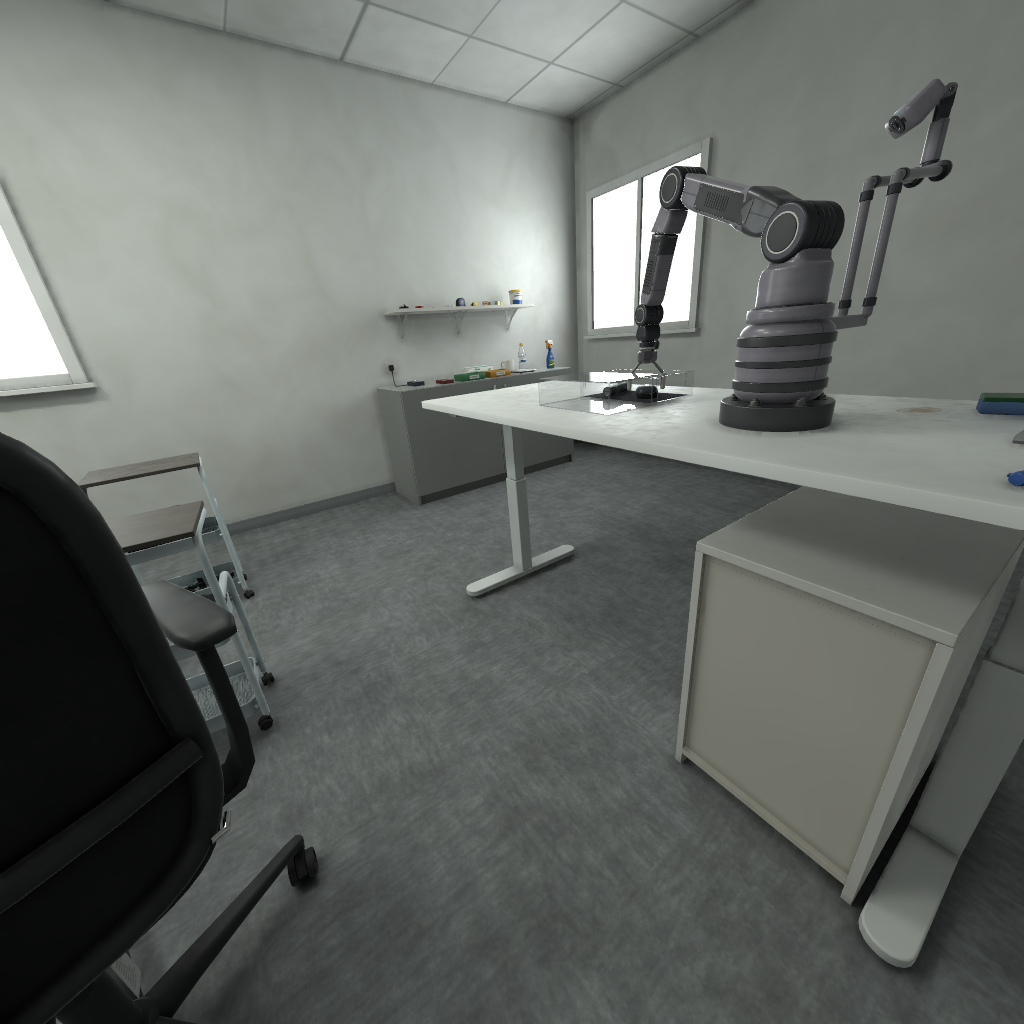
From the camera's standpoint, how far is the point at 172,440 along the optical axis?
2.563 metres

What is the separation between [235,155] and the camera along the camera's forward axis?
7.803 feet

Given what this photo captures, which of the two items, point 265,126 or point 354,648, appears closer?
point 354,648

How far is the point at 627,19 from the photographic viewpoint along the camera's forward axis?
2393mm

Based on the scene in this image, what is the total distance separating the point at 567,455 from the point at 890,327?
7.320ft

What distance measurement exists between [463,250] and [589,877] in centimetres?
369.2

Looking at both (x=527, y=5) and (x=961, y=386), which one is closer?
(x=961, y=386)

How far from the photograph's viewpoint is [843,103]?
2.155 meters

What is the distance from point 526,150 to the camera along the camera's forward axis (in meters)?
3.313

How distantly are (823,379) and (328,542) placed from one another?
2564mm

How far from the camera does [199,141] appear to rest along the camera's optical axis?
228.3 cm

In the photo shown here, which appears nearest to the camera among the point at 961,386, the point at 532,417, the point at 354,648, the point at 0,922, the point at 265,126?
the point at 0,922

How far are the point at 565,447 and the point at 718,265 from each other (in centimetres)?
167.9

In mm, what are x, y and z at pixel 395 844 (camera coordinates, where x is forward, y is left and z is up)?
(1002, 277, -791)

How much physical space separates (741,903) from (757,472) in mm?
876

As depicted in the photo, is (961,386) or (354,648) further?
(961,386)

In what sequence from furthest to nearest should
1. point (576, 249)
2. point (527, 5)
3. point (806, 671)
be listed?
1. point (576, 249)
2. point (527, 5)
3. point (806, 671)

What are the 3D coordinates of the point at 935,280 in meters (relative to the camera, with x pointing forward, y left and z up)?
(2.065, -2.078, 1.136)

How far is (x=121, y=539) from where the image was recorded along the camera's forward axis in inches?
41.87

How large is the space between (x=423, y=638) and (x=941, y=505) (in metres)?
1.566

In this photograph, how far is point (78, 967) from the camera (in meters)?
0.403

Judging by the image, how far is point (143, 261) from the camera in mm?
2286

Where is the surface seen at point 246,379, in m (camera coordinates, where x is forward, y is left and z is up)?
(2.690, 1.696, 0.847)
